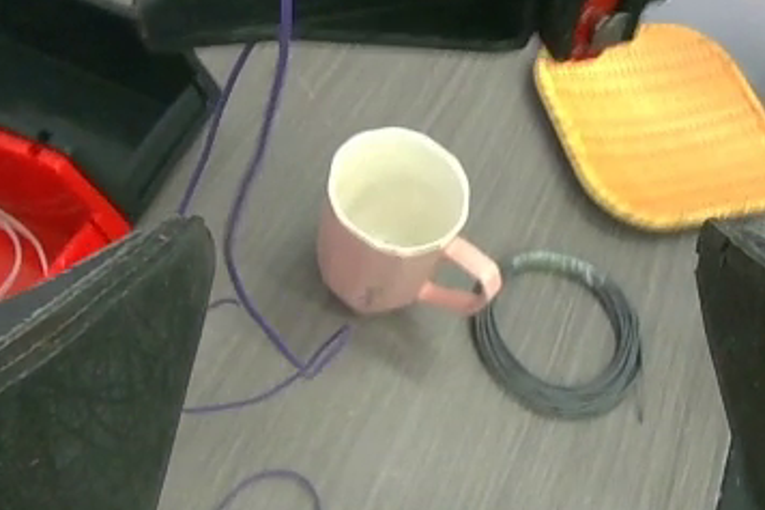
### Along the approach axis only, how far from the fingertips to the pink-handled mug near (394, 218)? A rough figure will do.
It's 0.22 metres.

